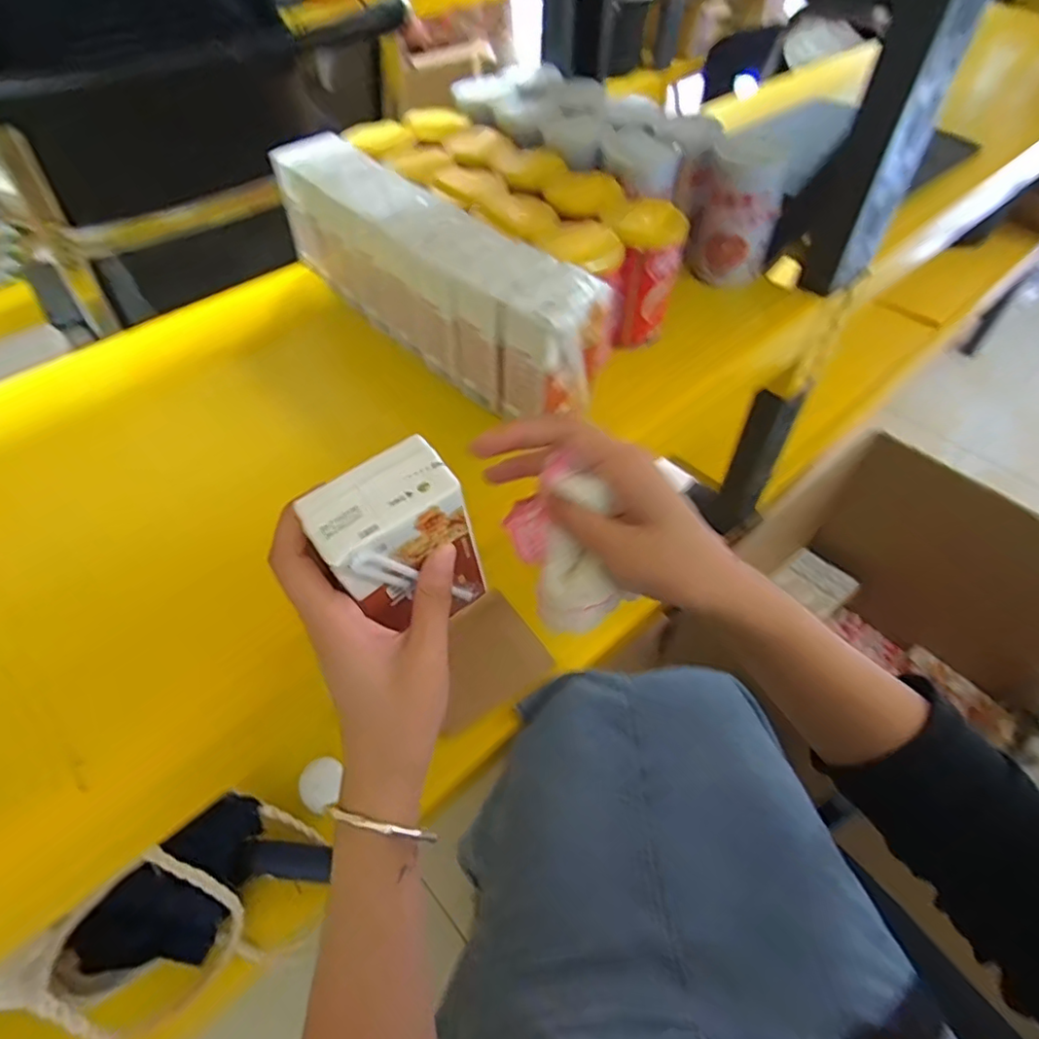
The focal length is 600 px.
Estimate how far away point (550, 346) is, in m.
0.399
